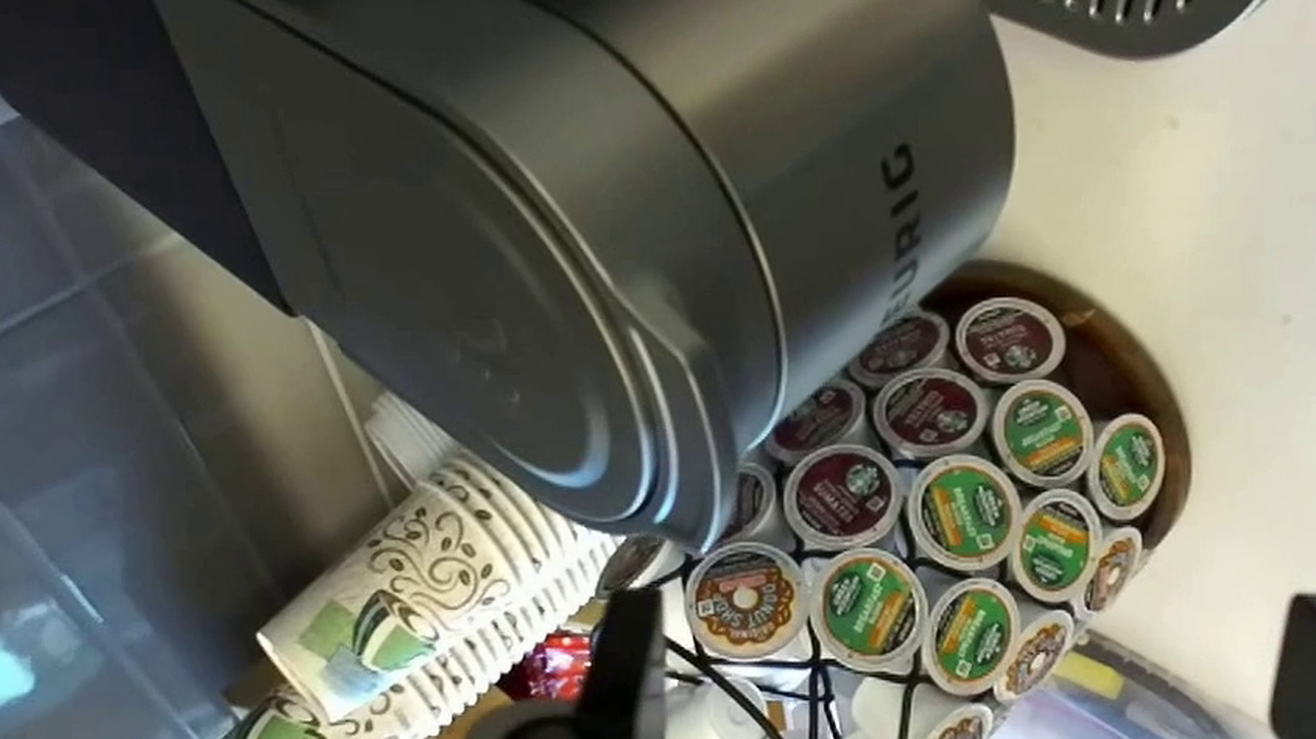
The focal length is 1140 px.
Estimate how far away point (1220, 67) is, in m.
0.447
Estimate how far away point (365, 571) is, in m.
0.590
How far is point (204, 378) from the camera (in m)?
0.706
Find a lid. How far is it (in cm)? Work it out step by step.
Location: (1011, 332)
Opposite edges: (955, 339), (1064, 339)
Size in the image = 1064 − 955 = 109 px
True size ≈ 5.2 cm
Depth = focal length × true size / size in the image = 1140 × 5.2 / 109 = 54.4 cm
